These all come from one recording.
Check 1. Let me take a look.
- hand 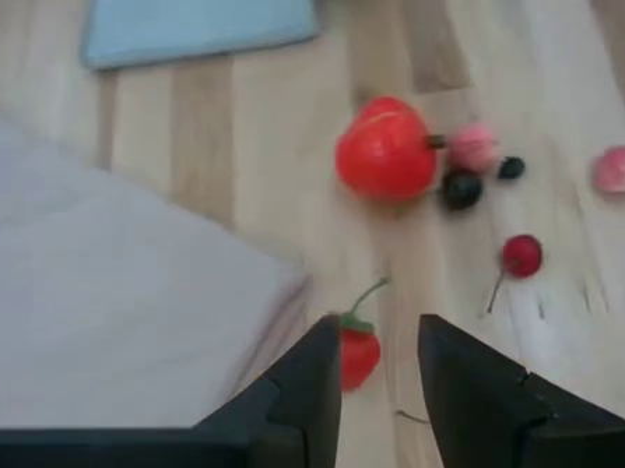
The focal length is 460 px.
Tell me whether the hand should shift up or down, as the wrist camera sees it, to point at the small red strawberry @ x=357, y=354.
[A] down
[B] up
A
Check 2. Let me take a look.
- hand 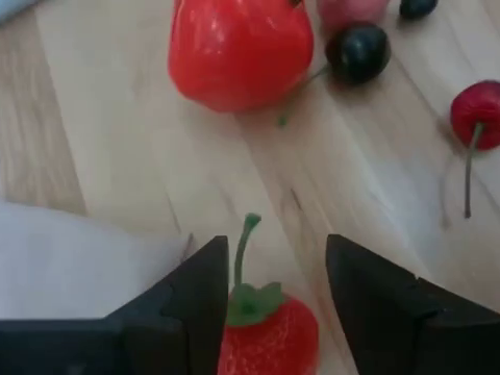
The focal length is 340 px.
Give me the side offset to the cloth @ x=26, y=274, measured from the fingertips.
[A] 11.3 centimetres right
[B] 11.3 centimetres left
B
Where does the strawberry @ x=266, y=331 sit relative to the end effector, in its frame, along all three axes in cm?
0.5 centimetres left; 2.0 centimetres down; 1.6 centimetres back
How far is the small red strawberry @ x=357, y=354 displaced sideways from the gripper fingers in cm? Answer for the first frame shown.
0.1 centimetres left
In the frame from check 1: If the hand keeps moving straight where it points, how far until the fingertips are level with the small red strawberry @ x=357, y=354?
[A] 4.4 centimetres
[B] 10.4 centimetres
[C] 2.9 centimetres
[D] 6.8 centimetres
B
